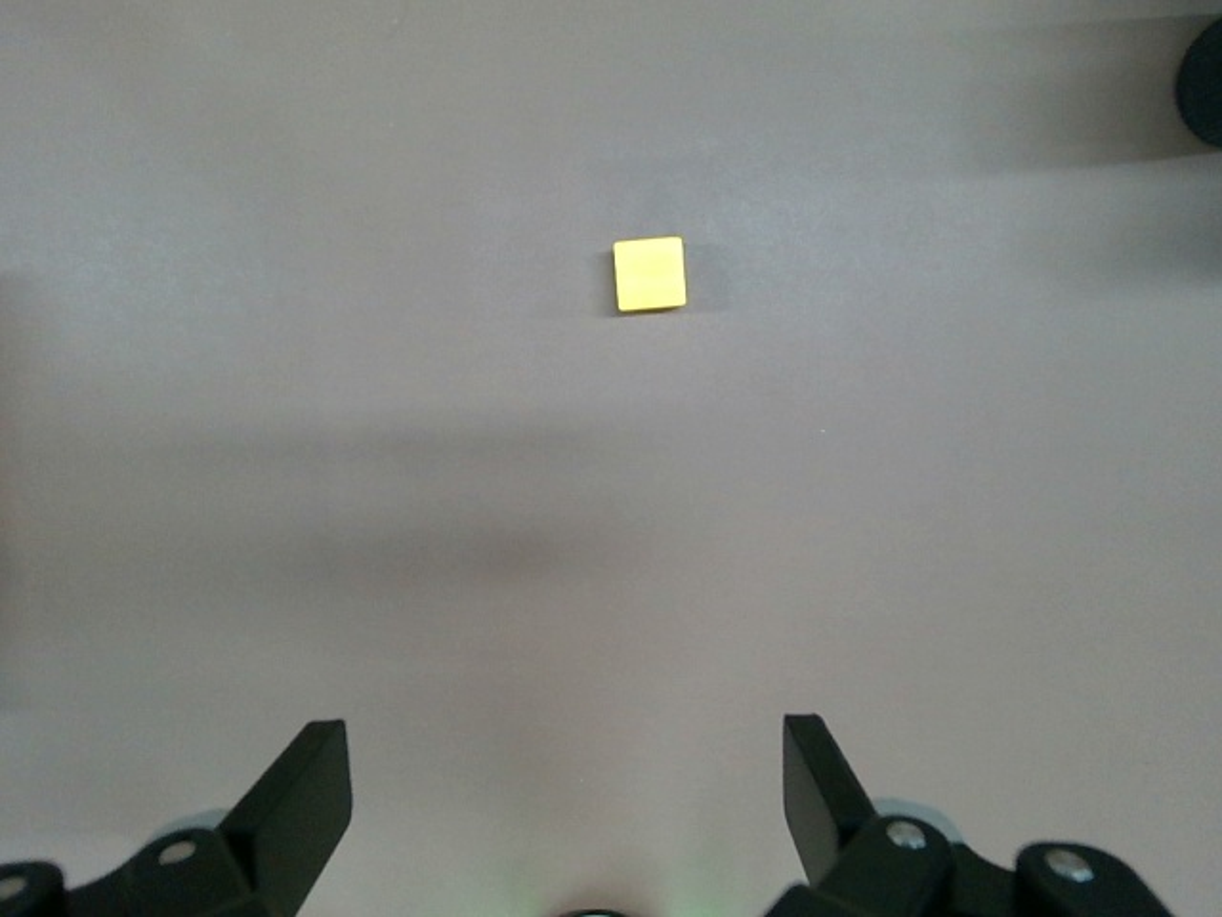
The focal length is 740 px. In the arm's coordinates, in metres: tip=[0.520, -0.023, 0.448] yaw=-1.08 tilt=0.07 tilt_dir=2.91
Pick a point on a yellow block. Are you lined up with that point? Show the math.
Yellow block: at (652, 281)
Spot straight below the gripper: (624, 440)
Offset right in the picture ≈ 0.023 m
Offset up in the picture ≈ 0.124 m
Picture right, in the arm's axes = (cos(yaw), sin(yaw)) = (cos(-1.08), sin(-1.08)) = (0.471, -0.882)
Picture up, in the arm's axes = (-sin(yaw), cos(yaw)) = (0.882, 0.471)
Move = offset right × picture right + offset up × picture up = 0.023 × (0.471, -0.882) + 0.124 × (0.882, 0.471) = (0.120, 0.038) m
Goal = tip + move = (0.520, -0.023) + (0.120, 0.038) = (0.640, 0.015) m
Distance to move = √(0.120² + 0.038²) = 0.126 m
Lined up (within 0.02 m)? 0.126 ≥ 0.02, so no
